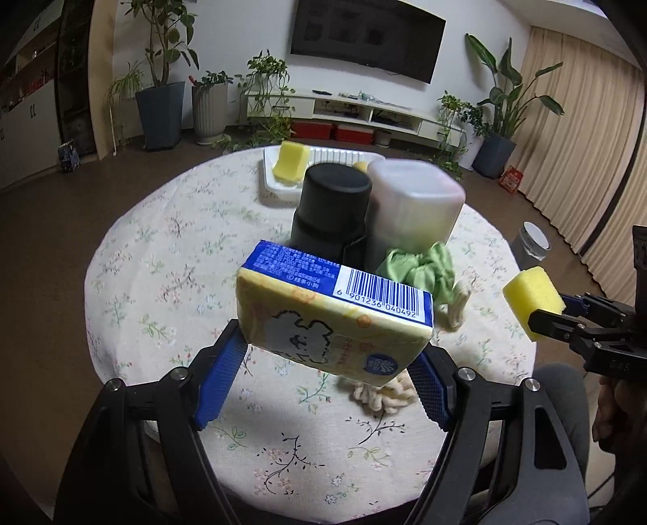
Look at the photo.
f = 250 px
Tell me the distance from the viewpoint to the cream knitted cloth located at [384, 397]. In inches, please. 6.9
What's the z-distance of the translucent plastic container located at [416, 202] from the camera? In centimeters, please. 22.8
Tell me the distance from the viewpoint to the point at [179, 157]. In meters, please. 1.478
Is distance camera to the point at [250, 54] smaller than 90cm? No.
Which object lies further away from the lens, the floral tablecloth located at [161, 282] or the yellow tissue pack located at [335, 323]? floral tablecloth
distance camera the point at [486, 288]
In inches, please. 12.5
